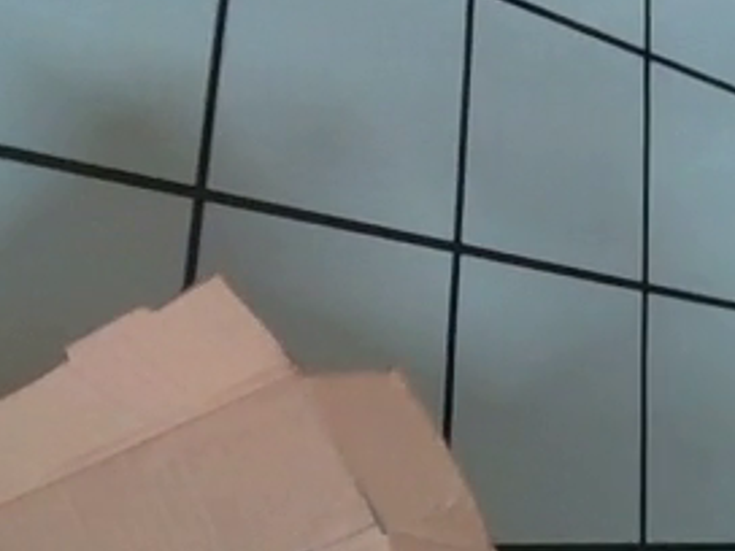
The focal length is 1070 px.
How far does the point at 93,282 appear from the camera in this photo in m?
0.297

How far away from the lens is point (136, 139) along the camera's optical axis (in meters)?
0.308

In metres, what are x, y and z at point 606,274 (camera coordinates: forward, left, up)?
(0.419, -0.094, 0.001)

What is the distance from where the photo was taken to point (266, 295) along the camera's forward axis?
12.94 inches

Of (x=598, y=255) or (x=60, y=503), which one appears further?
(x=598, y=255)

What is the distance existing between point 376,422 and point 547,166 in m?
0.180

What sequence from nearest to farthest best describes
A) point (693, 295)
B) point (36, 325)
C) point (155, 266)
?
point (36, 325) < point (155, 266) < point (693, 295)

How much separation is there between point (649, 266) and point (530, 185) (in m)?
0.072

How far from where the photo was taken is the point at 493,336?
38.2cm

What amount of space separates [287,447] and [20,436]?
0.206 feet

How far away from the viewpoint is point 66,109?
296 millimetres

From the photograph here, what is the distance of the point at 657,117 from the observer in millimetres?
446

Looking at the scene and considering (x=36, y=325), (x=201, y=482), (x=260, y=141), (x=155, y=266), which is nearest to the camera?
(x=201, y=482)

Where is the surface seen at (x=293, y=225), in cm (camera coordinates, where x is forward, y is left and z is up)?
(33.6, 2.3, 1.6)

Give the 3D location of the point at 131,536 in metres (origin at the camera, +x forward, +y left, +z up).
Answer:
(0.273, 0.058, -0.063)

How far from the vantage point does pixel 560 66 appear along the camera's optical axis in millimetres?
414

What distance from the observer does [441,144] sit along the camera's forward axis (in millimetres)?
374

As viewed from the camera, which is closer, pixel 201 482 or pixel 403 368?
pixel 201 482

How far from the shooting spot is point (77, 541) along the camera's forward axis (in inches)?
10.76

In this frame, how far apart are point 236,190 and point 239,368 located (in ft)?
0.280

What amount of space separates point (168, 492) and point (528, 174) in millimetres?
191

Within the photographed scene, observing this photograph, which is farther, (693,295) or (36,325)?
(693,295)

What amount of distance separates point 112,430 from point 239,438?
0.030 metres
